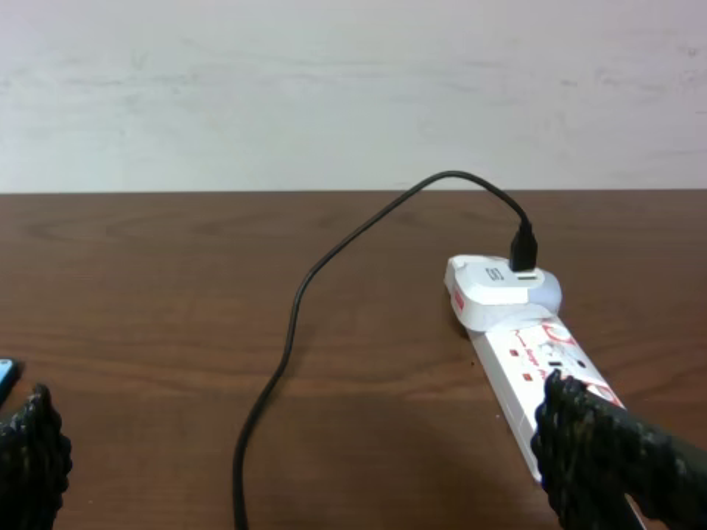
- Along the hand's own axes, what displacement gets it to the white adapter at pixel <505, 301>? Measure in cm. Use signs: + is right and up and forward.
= (14.3, -8.5, 20.9)
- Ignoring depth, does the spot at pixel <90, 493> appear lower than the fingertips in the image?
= yes
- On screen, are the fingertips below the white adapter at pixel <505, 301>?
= yes
